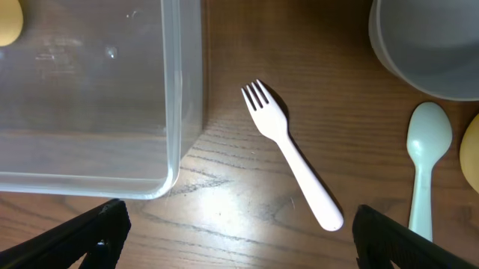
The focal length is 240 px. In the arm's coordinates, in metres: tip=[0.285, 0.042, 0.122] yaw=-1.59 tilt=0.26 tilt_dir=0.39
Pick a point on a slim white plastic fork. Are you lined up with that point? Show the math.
Slim white plastic fork: at (268, 116)
Going straight down, the gripper lands at: (253, 143)
Error right in the picture ≈ 0.012 m
Error up in the picture ≈ 0.027 m
Picture right, in the arm's axes = (cos(yaw), sin(yaw)) = (cos(-1.59), sin(-1.59)) = (-0.019, -1.000)
Picture up, in the arm's axes = (-sin(yaw), cos(yaw)) = (1.000, -0.019)
Move = error right × picture right + error up × picture up = 0.012 × (-0.019, -1.000) + 0.027 × (1.000, -0.019) = (0.027, -0.013) m
Goal = tip + move = (0.285, 0.042) + (0.027, -0.013) = (0.312, 0.029) m
Length of the move = √(0.027² + (-0.013)²) = 0.030 m
Lined up (within 0.02 m)? 0.030 ≥ 0.02, so no
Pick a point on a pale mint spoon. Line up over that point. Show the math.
Pale mint spoon: at (429, 133)
Going straight down, the gripper lands at: (253, 143)
Error right in the picture ≈ 0.145 m
Error up in the picture ≈ 0.016 m
Picture right, in the arm's axes = (cos(yaw), sin(yaw)) = (cos(-1.59), sin(-1.59)) = (-0.019, -1.000)
Picture up, in the arm's axes = (-sin(yaw), cos(yaw)) = (1.000, -0.019)
Move = error right × picture right + error up × picture up = 0.145 × (-0.019, -1.000) + 0.016 × (1.000, -0.019) = (0.013, -0.145) m
Goal = tip + move = (0.285, 0.042) + (0.013, -0.145) = (0.298, -0.103) m
Length of the move = √(0.013² + (-0.145)²) = 0.146 m
Lined up before the move (within 0.02 m)? 0.146 ≥ 0.02, so no
